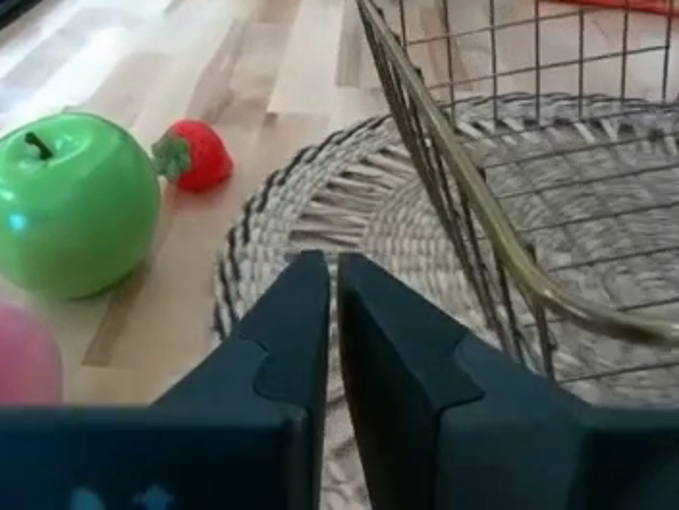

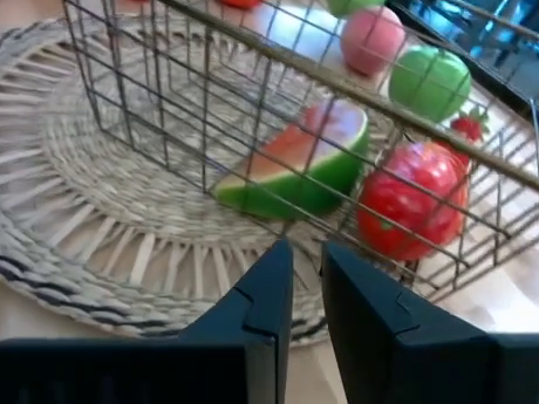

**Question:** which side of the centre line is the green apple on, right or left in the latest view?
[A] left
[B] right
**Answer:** B

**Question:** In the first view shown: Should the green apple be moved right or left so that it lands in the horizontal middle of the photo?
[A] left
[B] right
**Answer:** B

